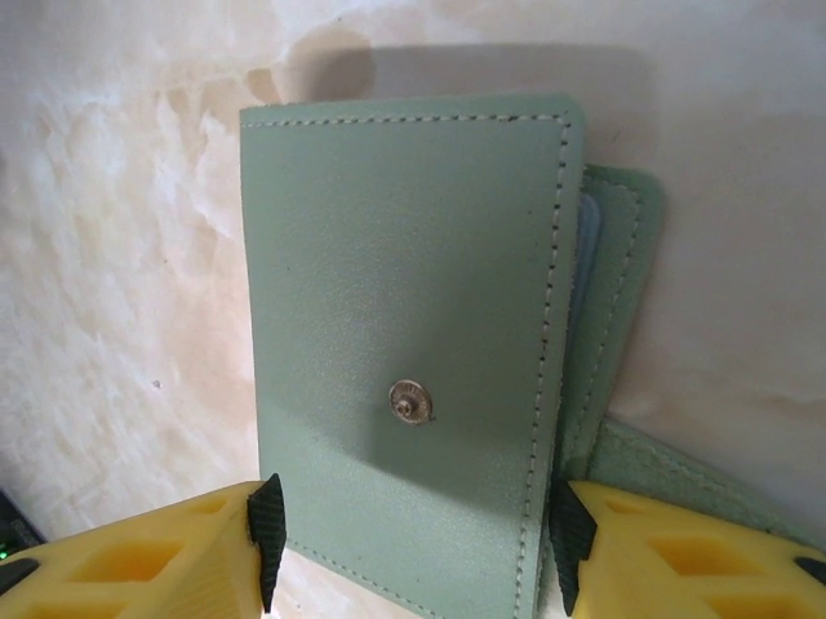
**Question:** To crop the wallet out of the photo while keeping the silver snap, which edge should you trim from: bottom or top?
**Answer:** Top.

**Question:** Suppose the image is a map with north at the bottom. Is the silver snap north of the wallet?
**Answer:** Yes.

